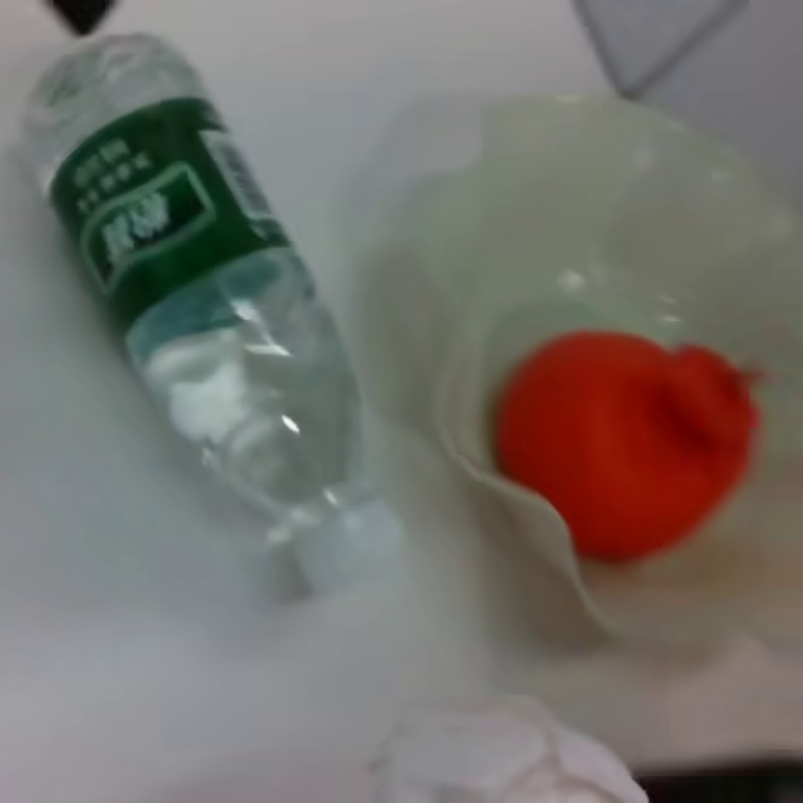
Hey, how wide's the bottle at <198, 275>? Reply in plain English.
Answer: My estimate is 58 mm.
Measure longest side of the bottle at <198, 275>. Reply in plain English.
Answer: around 172 mm
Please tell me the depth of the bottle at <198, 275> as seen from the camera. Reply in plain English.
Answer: 284 mm from the camera.
